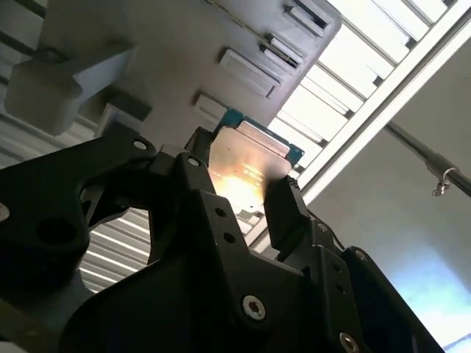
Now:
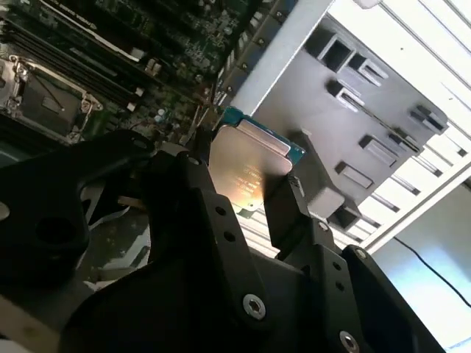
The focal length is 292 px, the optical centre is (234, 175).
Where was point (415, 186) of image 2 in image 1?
[319, 133]
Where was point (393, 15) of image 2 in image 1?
out of view
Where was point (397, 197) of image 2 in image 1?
hidden
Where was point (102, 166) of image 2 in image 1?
on the gripper
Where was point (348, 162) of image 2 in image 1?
[208, 91]
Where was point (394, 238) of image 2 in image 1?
hidden
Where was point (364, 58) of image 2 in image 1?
out of view
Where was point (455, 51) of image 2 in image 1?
out of view
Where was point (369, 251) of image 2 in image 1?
hidden
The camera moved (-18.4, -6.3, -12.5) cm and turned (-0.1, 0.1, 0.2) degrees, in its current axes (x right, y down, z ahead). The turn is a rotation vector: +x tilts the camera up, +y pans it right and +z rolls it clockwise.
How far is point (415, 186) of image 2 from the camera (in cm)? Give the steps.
Same point in image 1: (319, 133)
Lens distortion: small
Without the rotation = (319, 133) rotated by (0.1, -0.1, -0.2) degrees = (318, 132)
Disparity in x = 318 - 415 = -97 px
Pixels from centre = 318 - 234 = 84 px
Depth = (focal length · move right - pixels from centre · move ahead) / disparity = (292 · (-18.4) - 84 · (-12.5)) / (-97) = (-5372.8 - (-1050)) / (-97) = -4322.8 / (-97) = 44.6 cm
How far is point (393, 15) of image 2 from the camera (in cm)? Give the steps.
Same point in image 1: out of view, so can't triangulate
Estimated depth ≈ 32.0 cm
